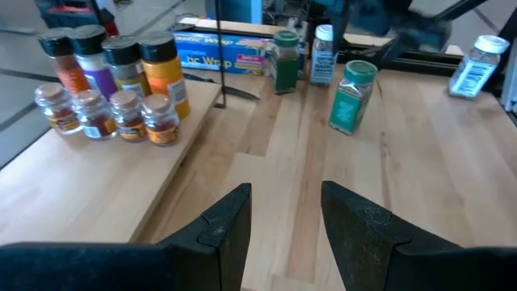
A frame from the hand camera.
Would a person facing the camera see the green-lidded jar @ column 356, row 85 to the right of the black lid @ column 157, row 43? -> no
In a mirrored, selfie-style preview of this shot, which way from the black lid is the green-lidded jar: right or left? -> left
